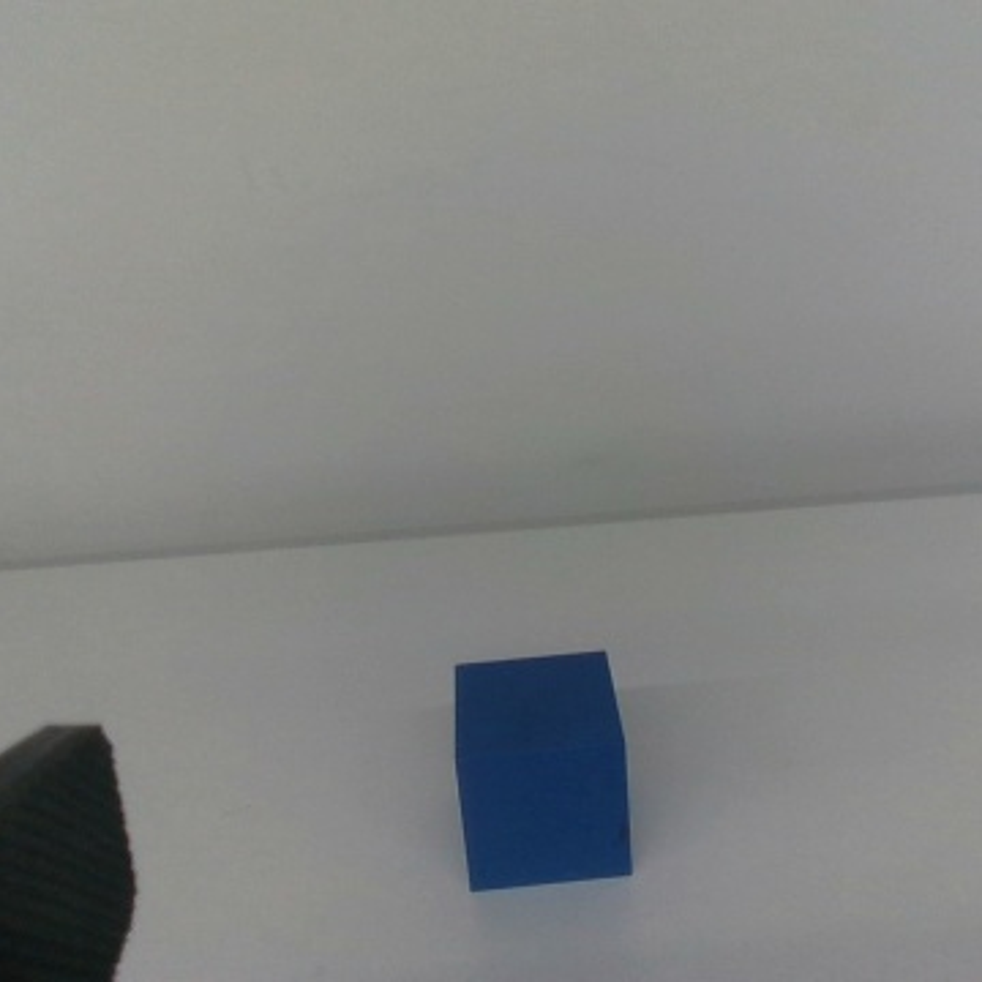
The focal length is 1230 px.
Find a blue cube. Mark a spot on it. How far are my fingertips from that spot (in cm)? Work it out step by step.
Where the fingertips would meet: pixel (596, 813), depth ~ 11.9 cm
Blue cube: pixel (541, 765), depth ~ 35.3 cm
Forward = object depth - fingertip depth = 35.3 - 11.9 = 23.4 cm
Right of the fingertips ~ -0.8 cm
Down from the fingertips ~ 4.7 cm
Distance = sqrt(forward**2 + right**2 + down**2) = sqrt(23.4**2 + (-0.8)**2 + 4.7**2) = 23.9 cm
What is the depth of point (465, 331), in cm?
59.1
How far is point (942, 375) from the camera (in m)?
0.621
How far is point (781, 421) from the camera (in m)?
0.625
